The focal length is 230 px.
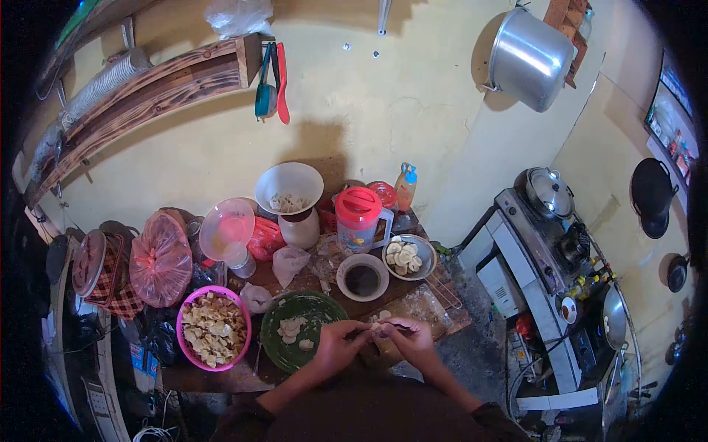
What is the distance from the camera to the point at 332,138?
65.3 centimetres

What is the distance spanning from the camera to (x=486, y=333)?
136.8 cm

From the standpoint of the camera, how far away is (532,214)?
106.3cm

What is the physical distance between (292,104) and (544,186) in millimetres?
1384

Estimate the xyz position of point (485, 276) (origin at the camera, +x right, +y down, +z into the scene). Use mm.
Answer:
(1020, 493, 1575)

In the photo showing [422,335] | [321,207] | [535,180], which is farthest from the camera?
[535,180]

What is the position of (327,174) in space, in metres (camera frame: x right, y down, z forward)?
(-0.106, -0.140, 0.759)

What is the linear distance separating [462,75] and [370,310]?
2.676 feet

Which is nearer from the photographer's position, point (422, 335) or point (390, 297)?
point (422, 335)

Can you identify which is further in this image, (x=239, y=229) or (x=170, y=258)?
(x=239, y=229)

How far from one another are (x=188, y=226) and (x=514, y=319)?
2.033 m

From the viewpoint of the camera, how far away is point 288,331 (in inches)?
23.15

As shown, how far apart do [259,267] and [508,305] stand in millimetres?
1689

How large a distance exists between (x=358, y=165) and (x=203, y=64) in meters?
0.576

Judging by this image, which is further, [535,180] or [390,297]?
[535,180]

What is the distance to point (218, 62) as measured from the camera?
0.337 meters

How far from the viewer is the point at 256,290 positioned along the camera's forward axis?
0.646 meters

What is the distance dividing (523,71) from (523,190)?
3.450 feet

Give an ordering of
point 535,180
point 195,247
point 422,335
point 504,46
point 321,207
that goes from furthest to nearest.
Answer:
point 535,180, point 321,207, point 195,247, point 504,46, point 422,335

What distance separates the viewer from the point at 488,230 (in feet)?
4.462

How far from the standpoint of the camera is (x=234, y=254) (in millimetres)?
633

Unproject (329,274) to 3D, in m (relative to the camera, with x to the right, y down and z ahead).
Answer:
(-0.092, 0.188, 0.706)

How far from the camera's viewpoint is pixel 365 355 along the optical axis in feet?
1.844
